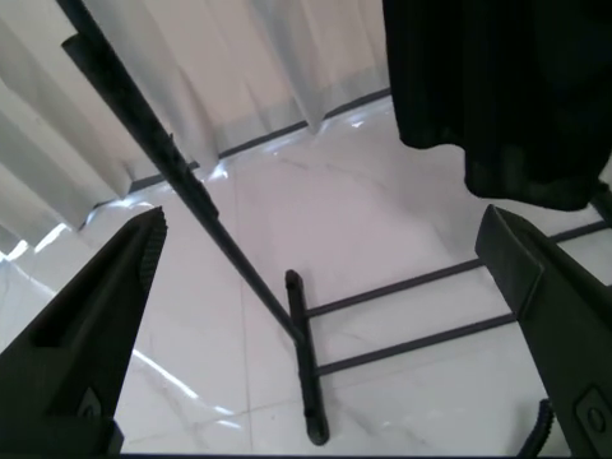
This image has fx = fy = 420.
Q: Using depth, how far is the spot at [347, 22] from the spot at [592, 245]?
A. 620.5 cm B. 166.1 cm C. 321.0 cm D. 85.9 cm
A: D. 85.9 cm
Q: I want to know how far the spot at [360, 440] is from the camera.
A. 134.3 cm B. 78.3 cm
A: B. 78.3 cm
Q: Estimate how far from the lens the spot at [343, 22] is.
A. 120.6 cm B. 61.0 cm
A: A. 120.6 cm
Q: Depth order question: does the spot at [286, 225] come after the spot at [592, 245] going away from the camera?
A. Yes B. No
A: A. Yes
Q: Let me know the depth of the spot at [347, 22].
A. 179.8 cm B. 81.1 cm C. 120.7 cm D. 54.4 cm
A: C. 120.7 cm
Q: What depth does the camera see the spot at [411, 167] at?
A. 117.6 cm B. 190.9 cm C. 309.9 cm D. 72.5 cm
A: A. 117.6 cm
Q: Find the depth of the spot at [292, 208].
A. 173.0 cm B. 121.4 cm
A: B. 121.4 cm
Q: How far would I have to move to get from the spot at [411, 167] to the spot at [360, 440] in a straight line?
A. 118.1 cm B. 72.1 cm
A: B. 72.1 cm
